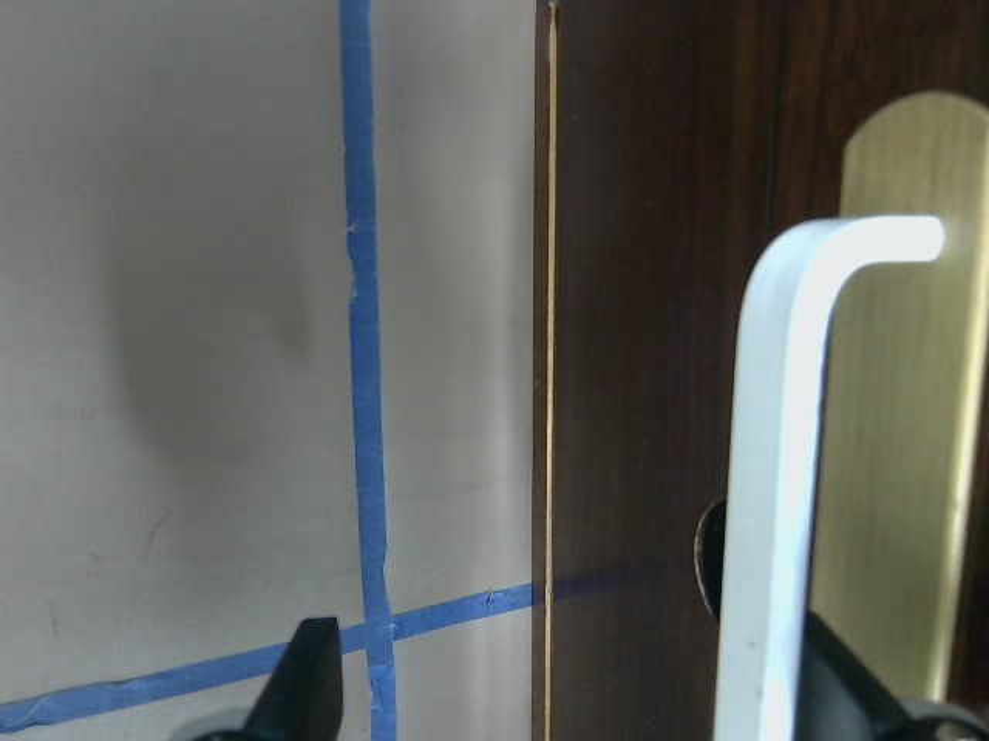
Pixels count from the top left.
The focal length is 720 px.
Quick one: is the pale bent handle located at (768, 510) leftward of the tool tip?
no
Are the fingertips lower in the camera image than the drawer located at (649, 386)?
Yes.
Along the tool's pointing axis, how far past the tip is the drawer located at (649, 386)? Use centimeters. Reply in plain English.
5.4 centimeters.
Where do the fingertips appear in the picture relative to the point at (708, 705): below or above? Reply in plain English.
In the picture, the fingertips are above the point at (708, 705).
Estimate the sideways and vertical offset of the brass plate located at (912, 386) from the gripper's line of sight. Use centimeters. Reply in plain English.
5.9 centimeters to the right and 5.9 centimeters up, then it's aligned.
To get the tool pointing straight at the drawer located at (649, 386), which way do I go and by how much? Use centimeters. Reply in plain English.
Just 3.1 centimeters to the right and 4.8 centimeters up.
